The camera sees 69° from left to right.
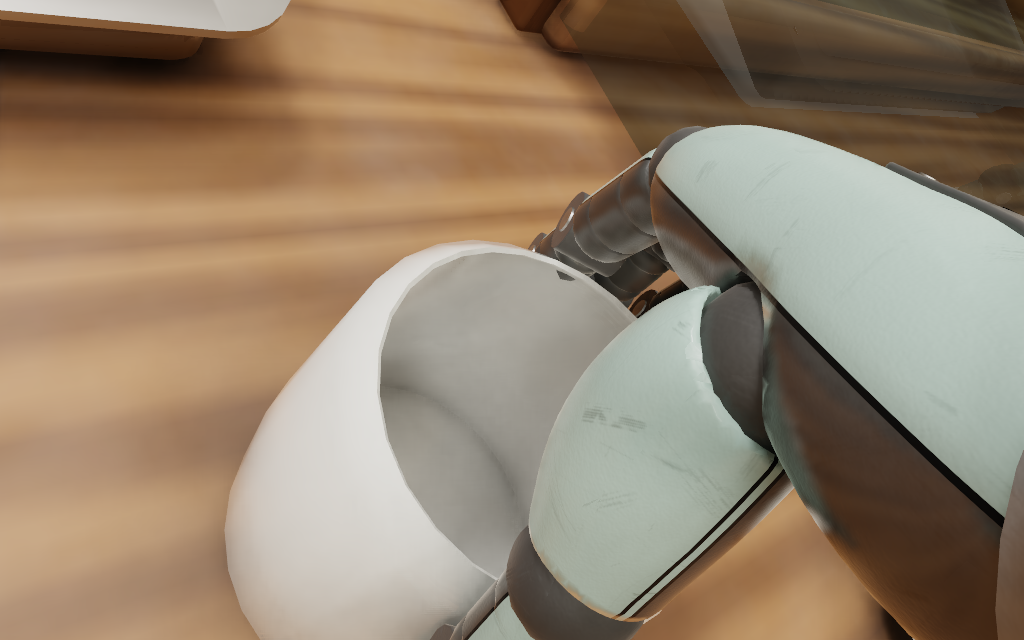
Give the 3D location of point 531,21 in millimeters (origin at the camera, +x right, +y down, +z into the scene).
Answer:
(10, -158, 393)

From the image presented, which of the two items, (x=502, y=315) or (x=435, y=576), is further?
(x=502, y=315)

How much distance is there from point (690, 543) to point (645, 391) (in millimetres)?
21

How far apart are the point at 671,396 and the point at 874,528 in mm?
28

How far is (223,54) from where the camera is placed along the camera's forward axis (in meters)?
0.28

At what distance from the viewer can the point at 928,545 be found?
60 millimetres

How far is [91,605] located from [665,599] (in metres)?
0.14

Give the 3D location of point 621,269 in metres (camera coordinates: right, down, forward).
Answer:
(0.030, -0.014, 0.201)

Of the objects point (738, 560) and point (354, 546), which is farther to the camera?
point (738, 560)

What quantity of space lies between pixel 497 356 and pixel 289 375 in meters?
0.07

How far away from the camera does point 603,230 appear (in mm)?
162

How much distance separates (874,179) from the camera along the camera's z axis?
9.0 centimetres

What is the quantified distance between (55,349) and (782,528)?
0.28m

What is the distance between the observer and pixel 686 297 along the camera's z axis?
0.09 metres

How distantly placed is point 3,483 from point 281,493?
76mm

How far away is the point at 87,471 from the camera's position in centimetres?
18.9

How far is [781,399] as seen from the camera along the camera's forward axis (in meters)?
0.08

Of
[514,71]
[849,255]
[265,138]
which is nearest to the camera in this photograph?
[849,255]

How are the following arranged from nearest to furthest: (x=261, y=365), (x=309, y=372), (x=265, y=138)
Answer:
1. (x=309, y=372)
2. (x=261, y=365)
3. (x=265, y=138)

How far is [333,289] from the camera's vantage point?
0.839 feet

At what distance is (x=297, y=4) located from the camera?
1.045ft

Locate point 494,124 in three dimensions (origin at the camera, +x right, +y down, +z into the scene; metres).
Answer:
(-0.008, -0.092, 0.349)

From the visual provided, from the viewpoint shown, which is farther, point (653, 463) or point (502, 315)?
point (502, 315)
